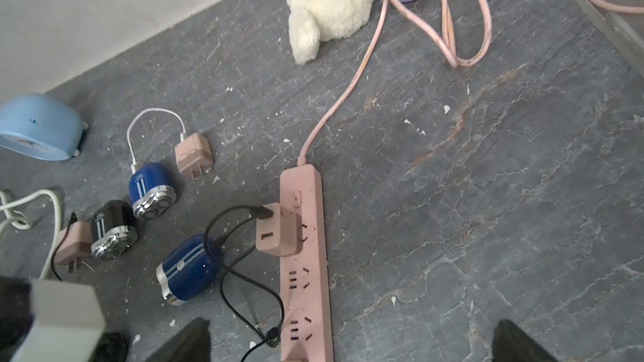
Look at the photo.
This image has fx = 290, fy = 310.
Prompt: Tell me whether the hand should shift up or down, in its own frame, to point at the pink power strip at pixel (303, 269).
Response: down

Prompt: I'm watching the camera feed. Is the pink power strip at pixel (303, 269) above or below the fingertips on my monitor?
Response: above

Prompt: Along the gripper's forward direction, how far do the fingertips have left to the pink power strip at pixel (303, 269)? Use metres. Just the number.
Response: 0.156

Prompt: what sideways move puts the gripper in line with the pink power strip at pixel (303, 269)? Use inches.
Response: left by 2.2

